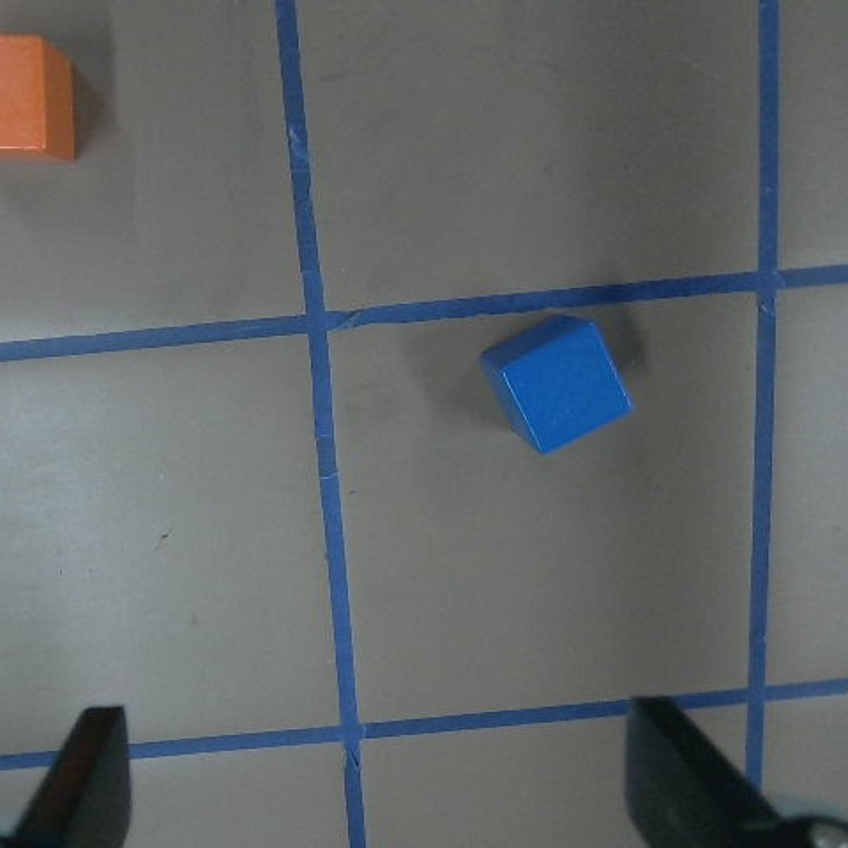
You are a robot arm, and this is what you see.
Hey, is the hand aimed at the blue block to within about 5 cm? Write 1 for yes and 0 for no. 0
